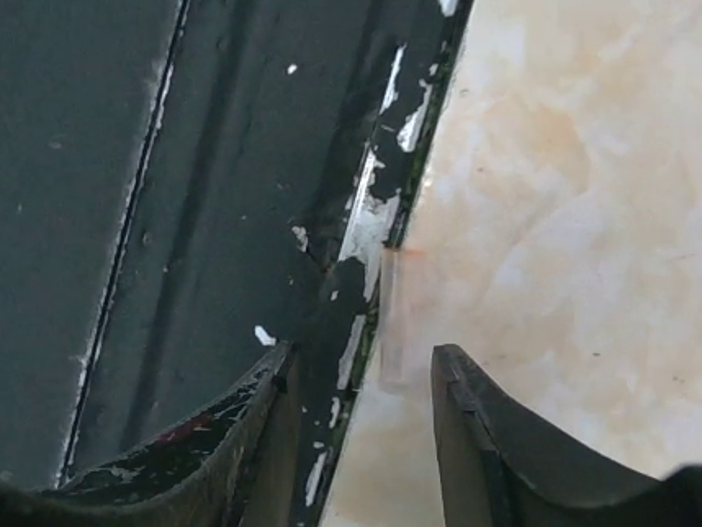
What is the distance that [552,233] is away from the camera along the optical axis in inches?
6.28

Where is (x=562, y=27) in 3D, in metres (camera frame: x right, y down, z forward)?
(0.052, -0.058, 0.155)

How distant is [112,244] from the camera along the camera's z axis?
151 mm

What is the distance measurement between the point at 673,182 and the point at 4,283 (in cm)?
16.4

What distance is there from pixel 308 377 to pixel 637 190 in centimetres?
9.5

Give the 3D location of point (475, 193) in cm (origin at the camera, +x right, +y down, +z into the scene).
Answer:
(3.1, -1.7, 15.8)

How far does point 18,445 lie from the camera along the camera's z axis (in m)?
0.16

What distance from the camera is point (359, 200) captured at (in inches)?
6.16

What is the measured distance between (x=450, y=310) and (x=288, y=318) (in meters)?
0.04

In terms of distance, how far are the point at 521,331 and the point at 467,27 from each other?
0.08m

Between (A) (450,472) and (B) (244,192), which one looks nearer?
(A) (450,472)

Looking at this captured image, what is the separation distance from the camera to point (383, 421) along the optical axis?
163 mm

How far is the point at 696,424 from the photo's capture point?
0.542 feet

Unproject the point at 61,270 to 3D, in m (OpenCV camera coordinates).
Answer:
(-0.067, 0.002, 0.151)

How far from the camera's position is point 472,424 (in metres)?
0.09

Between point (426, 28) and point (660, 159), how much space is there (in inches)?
2.66

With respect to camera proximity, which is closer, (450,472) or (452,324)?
(450,472)

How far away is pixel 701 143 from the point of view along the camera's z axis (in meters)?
0.16

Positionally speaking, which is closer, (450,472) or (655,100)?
(450,472)

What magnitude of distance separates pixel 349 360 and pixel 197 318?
0.04m

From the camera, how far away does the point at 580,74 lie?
0.16m
